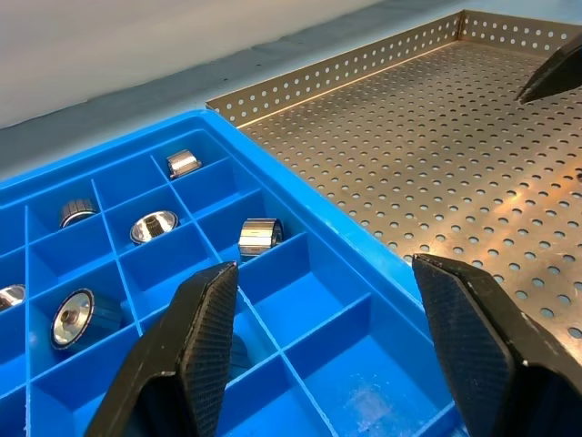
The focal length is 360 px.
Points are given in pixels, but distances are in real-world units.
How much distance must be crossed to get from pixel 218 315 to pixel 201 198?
0.220 m

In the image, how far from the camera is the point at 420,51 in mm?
495

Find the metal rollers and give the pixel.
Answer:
[261,235]

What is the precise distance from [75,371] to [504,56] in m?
0.542

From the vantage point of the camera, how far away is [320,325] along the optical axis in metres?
0.166

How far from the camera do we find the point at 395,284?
0.153 metres

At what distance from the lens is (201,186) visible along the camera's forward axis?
28.8 cm

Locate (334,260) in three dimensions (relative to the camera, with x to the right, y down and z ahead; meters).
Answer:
(0.024, 0.022, 0.196)

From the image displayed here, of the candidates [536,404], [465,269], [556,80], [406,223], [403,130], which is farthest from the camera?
[403,130]

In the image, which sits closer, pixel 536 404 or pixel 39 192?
pixel 536 404

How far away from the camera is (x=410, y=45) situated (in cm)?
48.6

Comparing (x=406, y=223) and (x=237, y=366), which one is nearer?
(x=237, y=366)

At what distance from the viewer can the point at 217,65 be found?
59.9 centimetres

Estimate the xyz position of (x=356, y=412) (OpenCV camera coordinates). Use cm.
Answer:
(3.1, 9.1, 16.8)

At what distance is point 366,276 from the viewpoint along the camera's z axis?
0.171 m

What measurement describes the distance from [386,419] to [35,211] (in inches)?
11.33

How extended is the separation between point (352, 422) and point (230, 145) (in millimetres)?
200

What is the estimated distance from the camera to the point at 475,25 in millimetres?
495
